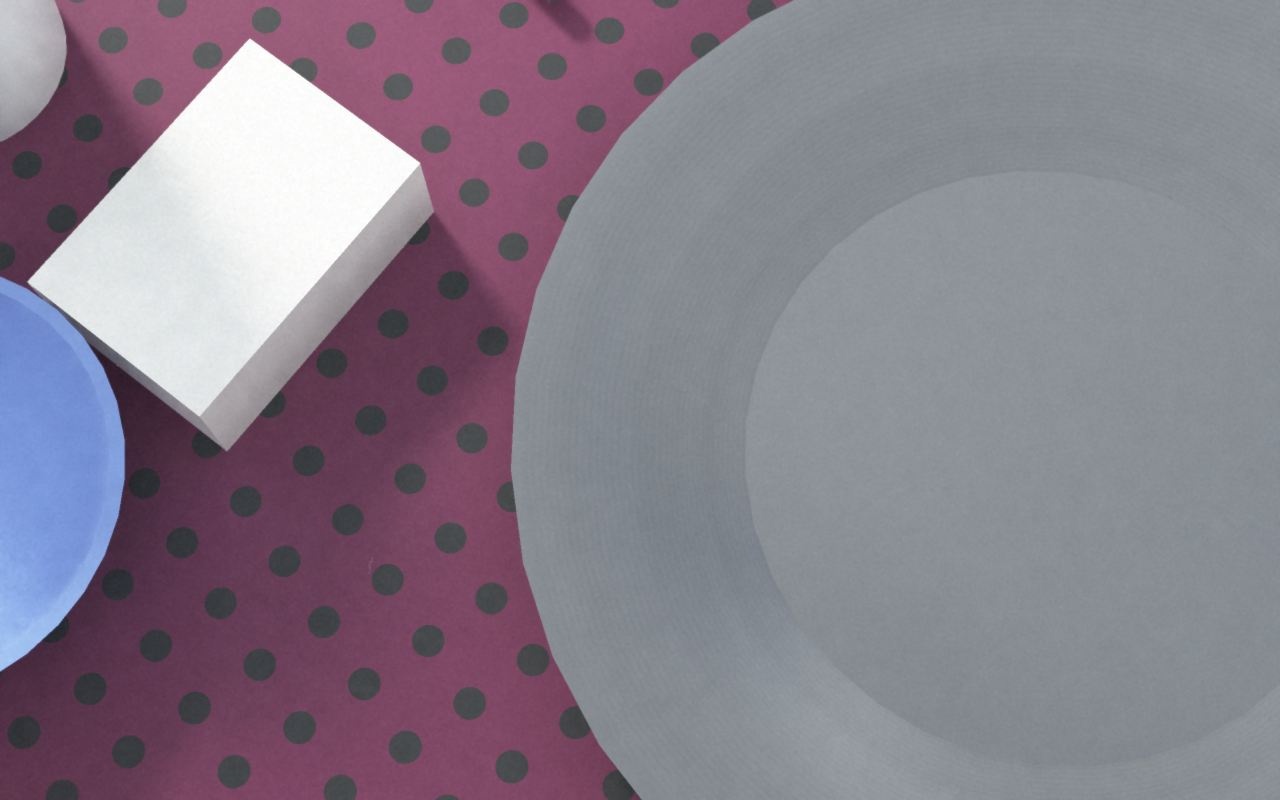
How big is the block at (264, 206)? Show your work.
Physical size ≈ 7.0 cm
Endpoints: (124, 369), (347, 111)
Size in pixels = √((347 − 124)² + (369 − 111)²) = 341 px
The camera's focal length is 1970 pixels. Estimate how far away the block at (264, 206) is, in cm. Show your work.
Depth = focal length × physical size ÷ size in pixels = 1970 × 7.0 ÷ 341 = 40.4 cm
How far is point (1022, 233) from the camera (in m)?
0.422
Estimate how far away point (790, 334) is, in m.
0.416
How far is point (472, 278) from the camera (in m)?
0.425
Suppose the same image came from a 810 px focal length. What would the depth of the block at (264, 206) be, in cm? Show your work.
Depth = focal length × physical size ÷ size in pixels = 810 × 7.0 ÷ 341 = 16.6 cm
